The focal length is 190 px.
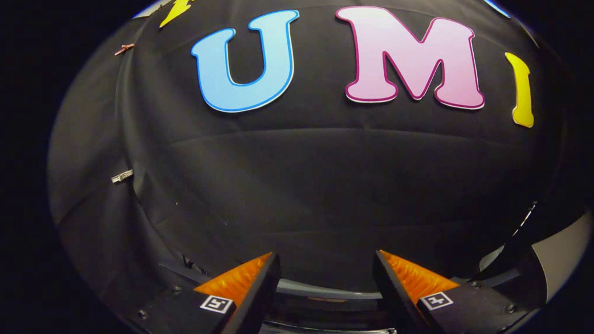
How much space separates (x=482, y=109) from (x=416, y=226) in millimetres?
431

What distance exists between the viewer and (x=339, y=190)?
1.525 ft

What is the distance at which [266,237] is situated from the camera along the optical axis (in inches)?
22.44

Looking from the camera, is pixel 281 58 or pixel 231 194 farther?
pixel 231 194

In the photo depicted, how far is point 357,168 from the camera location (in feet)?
1.42

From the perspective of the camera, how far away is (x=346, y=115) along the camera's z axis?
0.40 m

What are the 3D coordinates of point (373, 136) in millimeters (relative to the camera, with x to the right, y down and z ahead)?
(168, -80, 399)

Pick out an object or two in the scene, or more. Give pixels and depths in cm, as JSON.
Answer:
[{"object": "black cloth wall", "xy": [322, 197], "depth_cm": 48.1}]

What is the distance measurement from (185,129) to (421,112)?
0.63 m

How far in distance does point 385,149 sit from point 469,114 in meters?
0.26

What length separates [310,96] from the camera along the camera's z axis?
39.5 centimetres

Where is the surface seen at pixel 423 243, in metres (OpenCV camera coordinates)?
(0.394, 0.276, 0.465)

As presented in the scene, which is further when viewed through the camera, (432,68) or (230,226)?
(230,226)

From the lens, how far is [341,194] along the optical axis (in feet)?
1.53

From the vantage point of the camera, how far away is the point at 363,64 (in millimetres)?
342

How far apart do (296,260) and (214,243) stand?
33.6 centimetres

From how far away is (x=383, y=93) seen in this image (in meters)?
0.36
